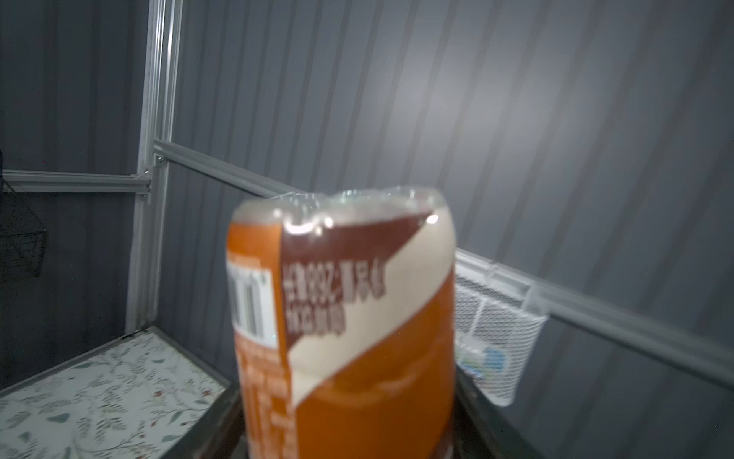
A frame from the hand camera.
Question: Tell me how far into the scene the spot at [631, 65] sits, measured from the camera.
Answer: 30.5 cm.

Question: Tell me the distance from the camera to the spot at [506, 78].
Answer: 35.3 cm.

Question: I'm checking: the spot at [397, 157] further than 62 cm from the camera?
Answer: No.

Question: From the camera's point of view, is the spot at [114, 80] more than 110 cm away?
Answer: No.

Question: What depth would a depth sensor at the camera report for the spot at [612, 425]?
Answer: 35.5 cm.

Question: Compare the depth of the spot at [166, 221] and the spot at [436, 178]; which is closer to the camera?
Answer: The spot at [436, 178].

